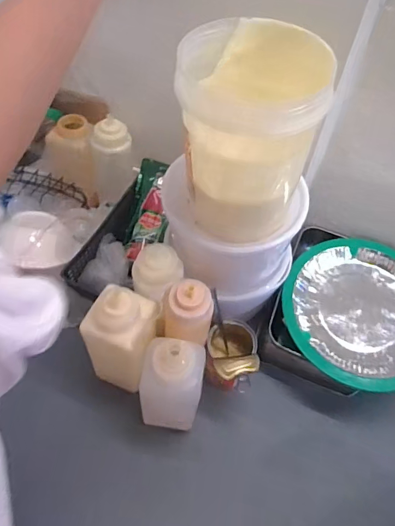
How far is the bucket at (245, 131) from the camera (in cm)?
48.9
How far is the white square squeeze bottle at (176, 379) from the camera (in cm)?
55.9
